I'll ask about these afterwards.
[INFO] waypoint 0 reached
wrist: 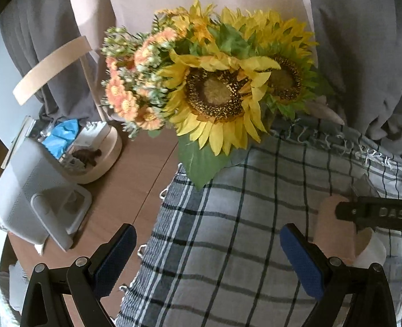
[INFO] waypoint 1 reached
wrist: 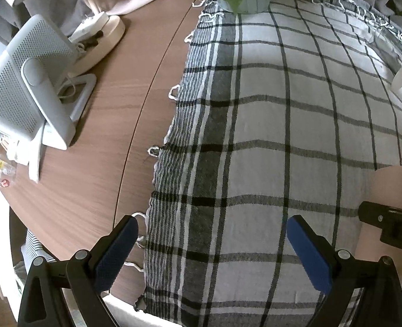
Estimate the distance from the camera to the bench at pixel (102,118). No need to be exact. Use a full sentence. The distance between the lens and the bench at pixel (102,118) is 23 centimeters.
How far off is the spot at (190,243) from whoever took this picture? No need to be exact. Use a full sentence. In camera coordinates, the spot at (190,243) has a depth of 16 centimeters.
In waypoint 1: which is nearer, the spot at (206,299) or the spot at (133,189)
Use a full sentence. Measured from the camera, the closer of the spot at (206,299) and the spot at (133,189) is the spot at (206,299).
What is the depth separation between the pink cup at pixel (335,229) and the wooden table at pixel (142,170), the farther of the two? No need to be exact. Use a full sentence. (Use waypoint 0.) From the camera, the wooden table at pixel (142,170) is more distant than the pink cup at pixel (335,229) by 19 centimeters.
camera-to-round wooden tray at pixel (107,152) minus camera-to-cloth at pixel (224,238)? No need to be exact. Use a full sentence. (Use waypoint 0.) The depth of the round wooden tray at pixel (107,152) exceeds that of the cloth at pixel (224,238) by 12 centimeters.
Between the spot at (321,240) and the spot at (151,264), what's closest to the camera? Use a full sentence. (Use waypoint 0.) Of the spot at (321,240) and the spot at (151,264), the lower depth value goes to the spot at (321,240).
